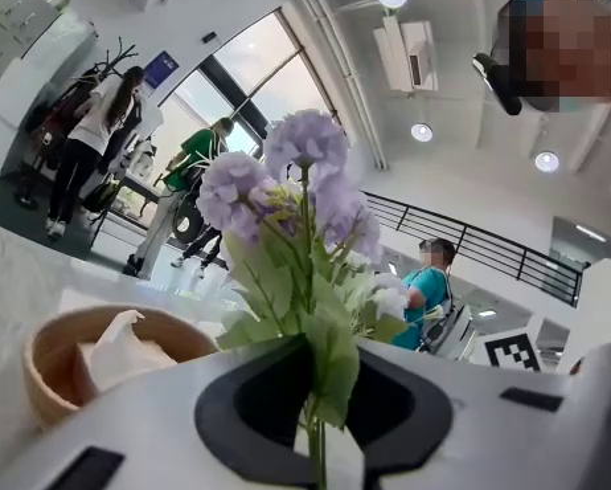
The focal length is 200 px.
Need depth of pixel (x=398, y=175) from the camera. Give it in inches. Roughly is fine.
From where the picture was taken, pixel (x=398, y=175) is about 205 inches away.
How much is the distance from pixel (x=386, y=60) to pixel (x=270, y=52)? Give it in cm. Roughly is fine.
Pixel (x=270, y=52) lies at a distance from pixel (x=386, y=60) of about 226 centimetres.
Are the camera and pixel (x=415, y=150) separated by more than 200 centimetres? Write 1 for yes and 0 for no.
1
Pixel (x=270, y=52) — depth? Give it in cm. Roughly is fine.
Measured from the camera, pixel (x=270, y=52) is 265 centimetres away.
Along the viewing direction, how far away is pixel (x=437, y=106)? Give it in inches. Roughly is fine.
Relative to the camera, pixel (x=437, y=106) sits at a depth of 150 inches.
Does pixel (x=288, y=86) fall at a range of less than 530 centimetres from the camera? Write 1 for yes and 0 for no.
1
